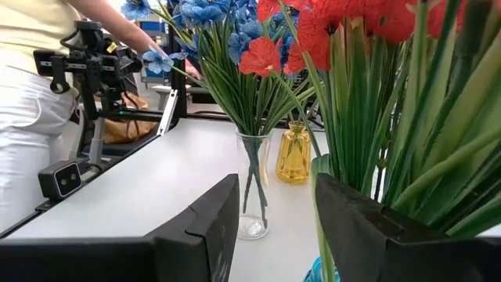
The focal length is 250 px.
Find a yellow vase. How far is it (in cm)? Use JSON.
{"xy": [293, 160], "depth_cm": 46.8}
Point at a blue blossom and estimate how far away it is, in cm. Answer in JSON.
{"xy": [131, 12], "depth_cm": 22.7}
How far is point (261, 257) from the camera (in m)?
0.30
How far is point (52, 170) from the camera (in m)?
0.37
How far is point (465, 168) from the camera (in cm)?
7.1
